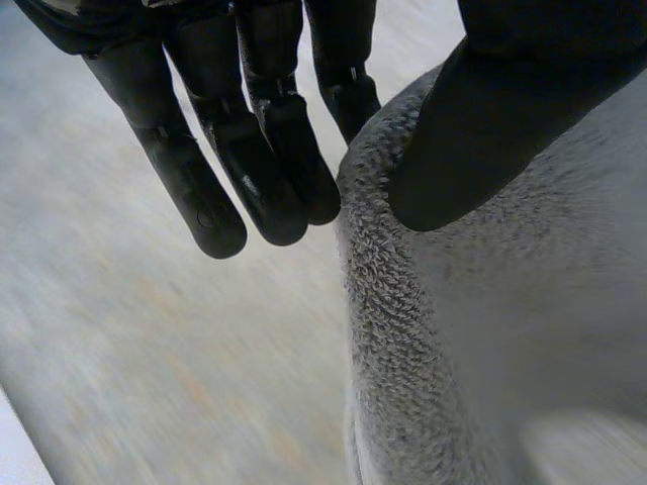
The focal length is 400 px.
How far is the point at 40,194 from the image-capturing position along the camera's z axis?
2.542ft

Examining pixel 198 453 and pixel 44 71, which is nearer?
pixel 198 453

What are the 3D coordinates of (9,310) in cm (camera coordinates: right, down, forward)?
(-54.7, 11.2, 68.3)

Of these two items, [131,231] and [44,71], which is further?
[44,71]

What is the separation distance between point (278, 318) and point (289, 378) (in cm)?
9.0

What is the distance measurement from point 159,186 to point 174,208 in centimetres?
6.4

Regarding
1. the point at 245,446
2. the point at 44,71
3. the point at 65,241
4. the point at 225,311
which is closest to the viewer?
the point at 245,446

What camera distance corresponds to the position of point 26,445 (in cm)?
57.6

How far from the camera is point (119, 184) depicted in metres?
0.76

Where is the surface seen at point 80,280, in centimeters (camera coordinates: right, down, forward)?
(-42.6, 6.0, 68.7)

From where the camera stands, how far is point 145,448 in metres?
0.56

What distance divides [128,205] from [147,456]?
1.404 ft

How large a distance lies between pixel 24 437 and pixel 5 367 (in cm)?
12.9

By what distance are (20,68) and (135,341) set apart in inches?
30.47

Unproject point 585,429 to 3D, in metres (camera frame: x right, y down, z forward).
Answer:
(0.327, 0.230, 0.492)

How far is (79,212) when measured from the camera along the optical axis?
744 millimetres

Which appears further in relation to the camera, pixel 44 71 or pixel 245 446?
pixel 44 71

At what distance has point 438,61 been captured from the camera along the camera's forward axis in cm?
76.5

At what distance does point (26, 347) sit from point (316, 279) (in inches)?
19.52

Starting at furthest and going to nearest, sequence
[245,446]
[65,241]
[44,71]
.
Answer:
[44,71] > [65,241] > [245,446]

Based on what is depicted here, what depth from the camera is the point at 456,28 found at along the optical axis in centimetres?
79.1

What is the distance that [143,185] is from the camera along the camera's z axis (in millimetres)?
748

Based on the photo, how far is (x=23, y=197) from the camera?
77.8 cm
